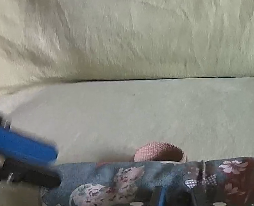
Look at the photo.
Comparing the couch seat @ (249,121) with pixel (6,18), the nearer to the camera is the couch seat @ (249,121).
In camera coordinates, pixel (70,124) has a depth of 43.0 centimeters.
From the lens, the shopping bag @ (116,181) is about 16.5 centimeters away.
Depth-wise, of pixel (234,15) and pixel (162,54), the nearer is pixel (234,15).
As far as I can tell, pixel (198,179) is 15.3 centimeters from the camera.
Comparing pixel (59,127) with pixel (178,79), the nearer to the camera is pixel (59,127).
